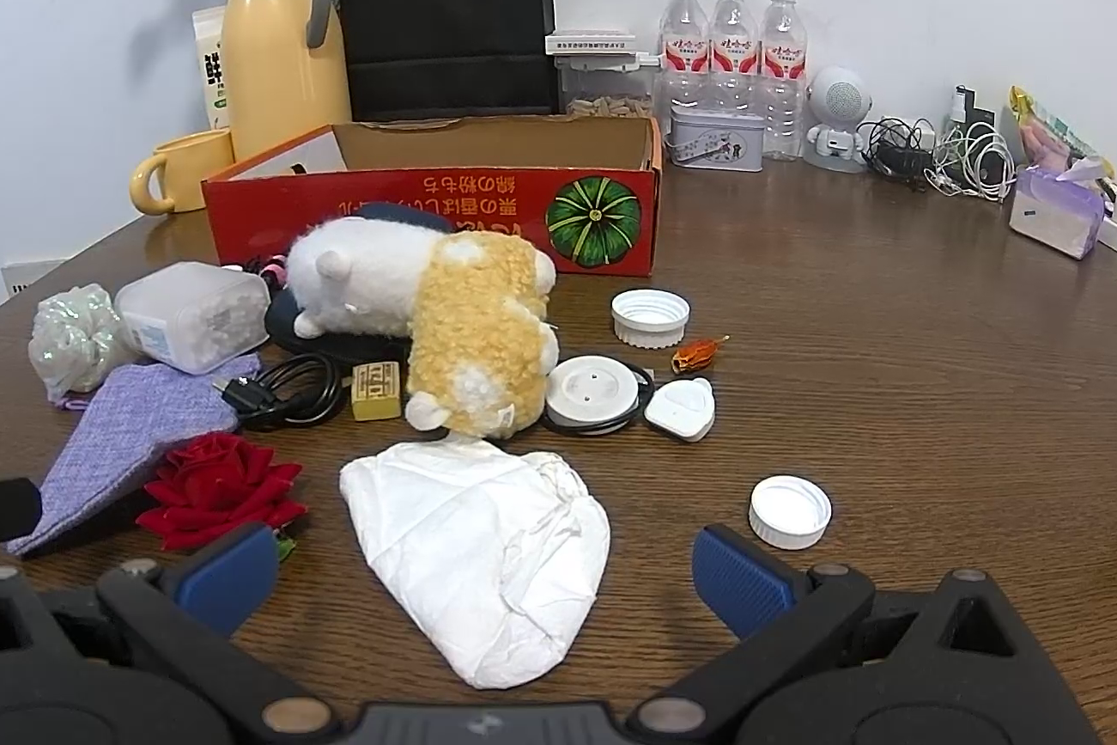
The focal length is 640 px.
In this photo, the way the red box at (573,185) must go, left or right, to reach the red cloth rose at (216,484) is left.
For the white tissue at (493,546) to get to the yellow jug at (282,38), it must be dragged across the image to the left.
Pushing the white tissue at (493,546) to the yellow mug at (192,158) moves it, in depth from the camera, farther
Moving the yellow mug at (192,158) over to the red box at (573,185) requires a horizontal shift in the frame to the right.
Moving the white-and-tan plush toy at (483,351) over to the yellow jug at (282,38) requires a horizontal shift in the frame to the left.
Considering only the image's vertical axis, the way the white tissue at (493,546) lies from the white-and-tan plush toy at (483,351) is down.
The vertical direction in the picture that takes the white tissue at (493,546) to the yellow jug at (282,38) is up.
